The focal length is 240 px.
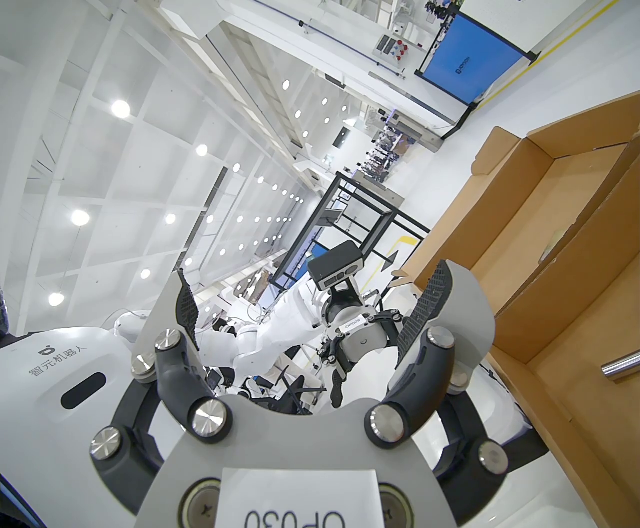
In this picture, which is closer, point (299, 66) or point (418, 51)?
point (418, 51)

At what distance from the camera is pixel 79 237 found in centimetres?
279.7

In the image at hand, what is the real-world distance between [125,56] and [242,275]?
4099 mm

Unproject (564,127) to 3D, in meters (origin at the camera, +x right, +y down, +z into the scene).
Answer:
(0.349, -0.170, 0.324)

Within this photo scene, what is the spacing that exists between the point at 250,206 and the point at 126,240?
2439 millimetres

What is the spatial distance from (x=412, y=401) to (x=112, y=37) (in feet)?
11.333

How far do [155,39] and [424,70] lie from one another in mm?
3051

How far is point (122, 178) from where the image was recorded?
9.563 ft

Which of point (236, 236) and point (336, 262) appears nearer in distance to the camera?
point (336, 262)

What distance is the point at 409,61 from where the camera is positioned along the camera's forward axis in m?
2.630

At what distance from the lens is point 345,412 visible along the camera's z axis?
0.201 feet

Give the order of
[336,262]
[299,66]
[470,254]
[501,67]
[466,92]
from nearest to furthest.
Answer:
[336,262]
[470,254]
[501,67]
[466,92]
[299,66]

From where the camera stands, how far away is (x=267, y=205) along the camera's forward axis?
18.222ft

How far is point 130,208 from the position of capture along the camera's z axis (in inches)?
126.94

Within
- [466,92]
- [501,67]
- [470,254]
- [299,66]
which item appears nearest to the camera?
[470,254]

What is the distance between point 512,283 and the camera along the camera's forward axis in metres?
0.335

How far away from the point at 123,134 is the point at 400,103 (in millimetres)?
3322

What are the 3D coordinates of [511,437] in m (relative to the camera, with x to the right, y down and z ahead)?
(0.184, 0.187, 0.213)

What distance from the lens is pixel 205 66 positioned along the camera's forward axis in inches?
120.49

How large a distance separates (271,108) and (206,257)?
3216 millimetres

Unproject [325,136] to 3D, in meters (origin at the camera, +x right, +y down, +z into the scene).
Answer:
(0.087, -2.283, 4.993)

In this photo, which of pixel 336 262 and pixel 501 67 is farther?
pixel 501 67

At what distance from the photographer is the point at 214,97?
343.9 centimetres
